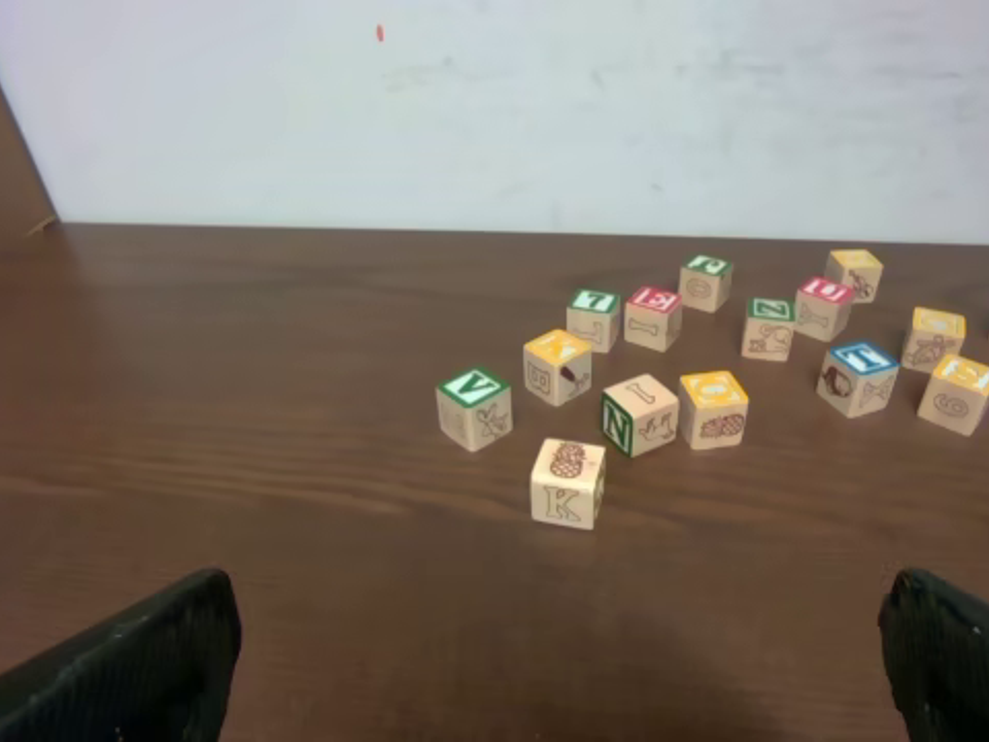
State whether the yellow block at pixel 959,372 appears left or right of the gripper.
Right.
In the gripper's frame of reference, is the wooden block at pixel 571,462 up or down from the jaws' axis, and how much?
104 millimeters down.
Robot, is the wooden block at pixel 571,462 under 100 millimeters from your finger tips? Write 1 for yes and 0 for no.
0
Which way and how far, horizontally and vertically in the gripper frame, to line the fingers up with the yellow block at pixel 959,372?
227 millimeters right / 92 millimeters down.
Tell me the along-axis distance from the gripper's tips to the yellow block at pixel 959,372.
264 millimeters.
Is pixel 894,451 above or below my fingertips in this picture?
Above.
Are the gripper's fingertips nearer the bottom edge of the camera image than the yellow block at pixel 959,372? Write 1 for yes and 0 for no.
1.
